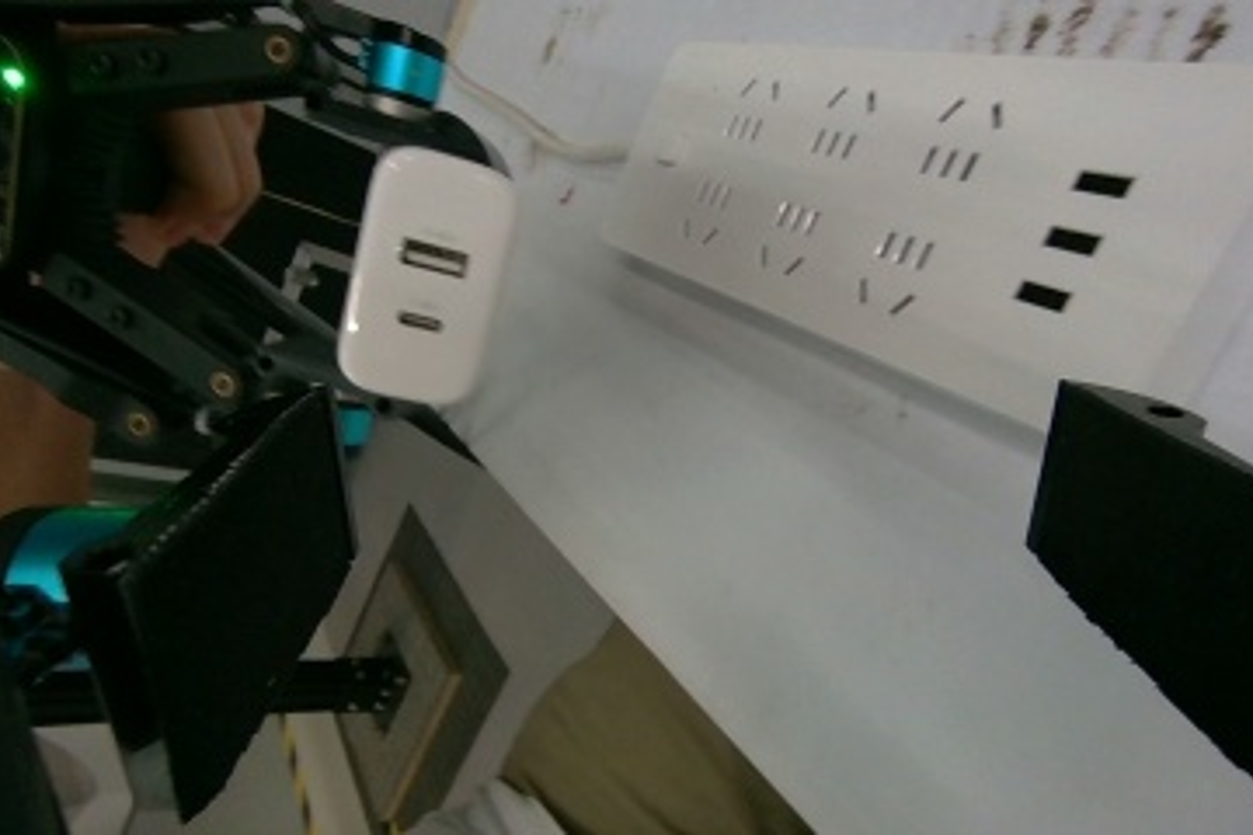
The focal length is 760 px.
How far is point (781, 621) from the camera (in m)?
0.25
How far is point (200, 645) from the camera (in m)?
0.07
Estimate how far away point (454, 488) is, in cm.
181.8
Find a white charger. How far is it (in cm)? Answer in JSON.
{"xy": [440, 203], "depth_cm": 14.1}
